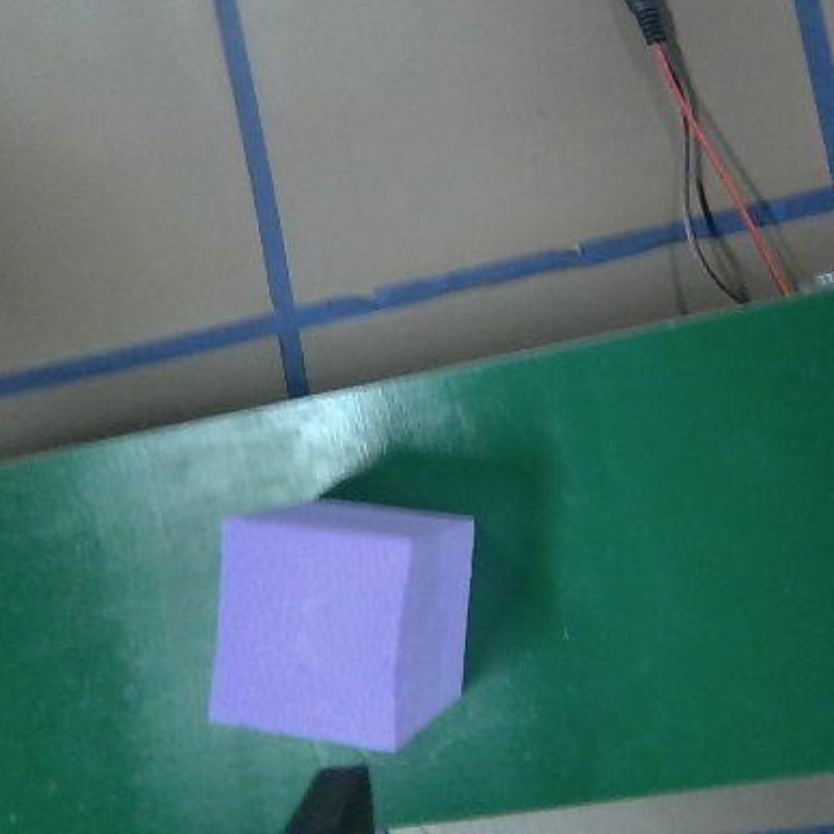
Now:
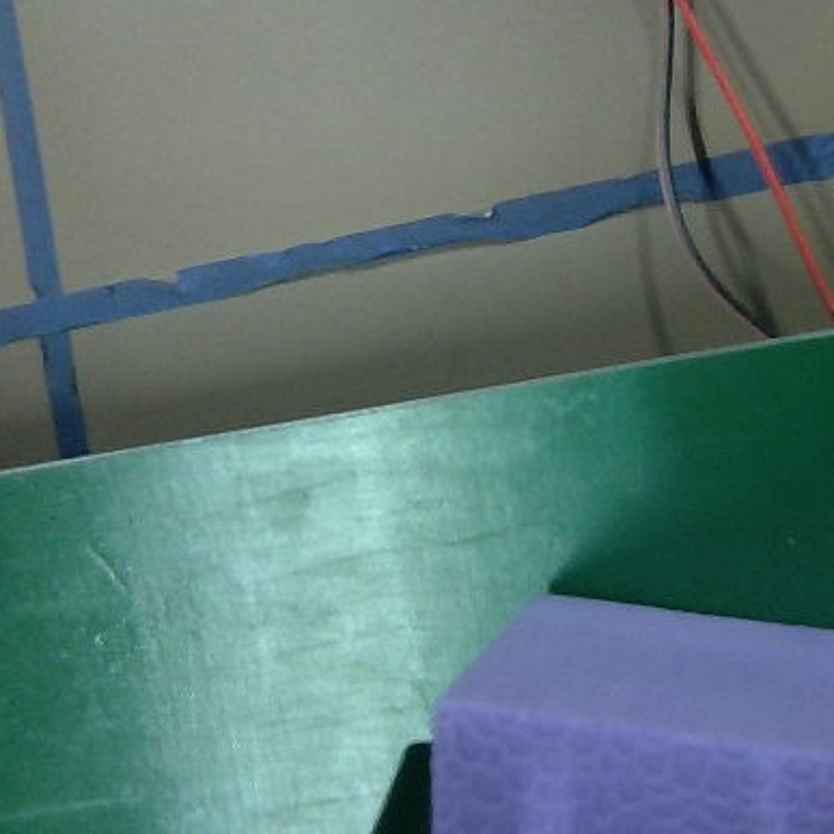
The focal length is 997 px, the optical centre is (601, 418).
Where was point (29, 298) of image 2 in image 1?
[270, 309]
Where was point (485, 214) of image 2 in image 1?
[575, 248]
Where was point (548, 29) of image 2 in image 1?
[612, 138]
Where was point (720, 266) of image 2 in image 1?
[720, 273]
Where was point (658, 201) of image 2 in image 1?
[682, 237]
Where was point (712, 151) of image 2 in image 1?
[712, 208]
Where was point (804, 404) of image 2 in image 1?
[775, 330]
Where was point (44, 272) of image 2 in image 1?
[281, 292]
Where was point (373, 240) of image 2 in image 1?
[504, 265]
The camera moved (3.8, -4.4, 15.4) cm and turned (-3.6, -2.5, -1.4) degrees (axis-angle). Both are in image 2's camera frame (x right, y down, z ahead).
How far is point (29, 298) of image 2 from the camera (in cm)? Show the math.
Match in image 1: (270, 309)
Lens distortion: small
Corrected for the turn = (270, 309) rotated by (3.6, 2.5, 1.4) degrees = (318, 239)
Parallax in x = 318 - 29 = 289 px
Pixels from centre = 318 - 601 = -283 px
Depth = (focal length × move right - pixels from centre × move ahead) / parallax = (997 × 3.8 - (-283) × 15.4) / 289 = (3788.6 - (-4358.2)) / 289 = 8146.8 / 289 = 28.2 cm
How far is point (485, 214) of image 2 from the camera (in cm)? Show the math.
Match in image 1: (575, 248)
Lens distortion: small
Corrected for the turn = (575, 248) rotated by (3.6, 2.5, 1.4) degrees = (623, 183)
Parallax in x = 623 - 485 = 138 px
Pixels from centre = 623 - 601 = 22 px
Depth = (focal length × move right - pixels from centre × move ahead) / parallax = (997 × 3.8 - 22 × 15.4) / 138 = (3788.6 - 338.8) / 138 = 3449.8 / 138 = 25.0 cm
